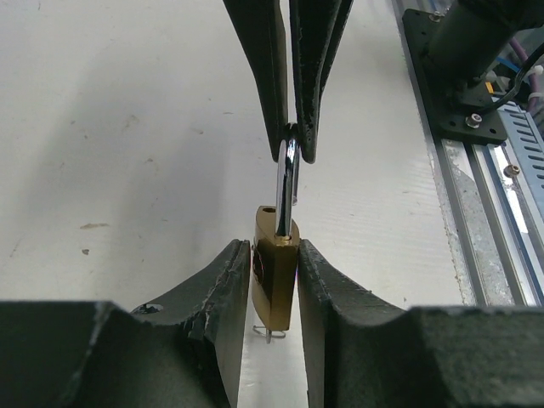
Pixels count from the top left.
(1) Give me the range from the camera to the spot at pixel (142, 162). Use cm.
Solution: 22.4cm
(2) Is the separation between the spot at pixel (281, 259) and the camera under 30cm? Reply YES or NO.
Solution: YES
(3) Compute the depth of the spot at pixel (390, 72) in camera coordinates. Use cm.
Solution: 32.7cm
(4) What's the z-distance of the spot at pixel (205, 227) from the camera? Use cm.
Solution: 20.8cm
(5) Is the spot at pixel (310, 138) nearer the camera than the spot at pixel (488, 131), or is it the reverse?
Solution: The spot at pixel (310, 138)
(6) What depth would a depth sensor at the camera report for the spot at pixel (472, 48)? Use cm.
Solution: 29.5cm
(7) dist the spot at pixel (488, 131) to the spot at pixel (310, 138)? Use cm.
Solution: 24.9cm
